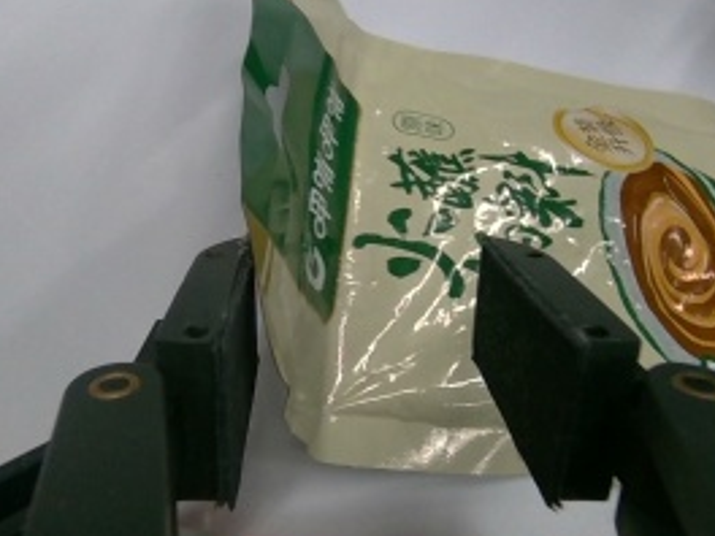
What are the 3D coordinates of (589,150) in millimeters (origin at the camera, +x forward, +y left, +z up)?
(167, -64, 33)

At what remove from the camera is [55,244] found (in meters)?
0.133

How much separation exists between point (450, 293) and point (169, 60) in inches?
3.99

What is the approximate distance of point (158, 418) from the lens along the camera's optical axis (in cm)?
6.1

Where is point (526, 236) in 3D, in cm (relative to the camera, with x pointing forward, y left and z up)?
(15.1, -4.2, 0.8)

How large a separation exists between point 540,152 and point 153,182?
104 mm

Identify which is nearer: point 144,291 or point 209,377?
point 209,377

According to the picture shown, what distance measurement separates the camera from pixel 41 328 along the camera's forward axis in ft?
0.408

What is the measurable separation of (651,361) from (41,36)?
17.6 centimetres

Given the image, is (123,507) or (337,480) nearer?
(123,507)

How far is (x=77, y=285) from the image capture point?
5.12 inches

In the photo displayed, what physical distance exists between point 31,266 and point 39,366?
0.079 ft

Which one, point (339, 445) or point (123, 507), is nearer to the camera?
point (123, 507)

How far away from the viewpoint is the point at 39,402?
11.9cm

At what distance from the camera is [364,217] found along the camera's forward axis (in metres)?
0.148

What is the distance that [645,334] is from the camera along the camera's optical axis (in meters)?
0.139

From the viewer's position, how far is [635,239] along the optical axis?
0.152m
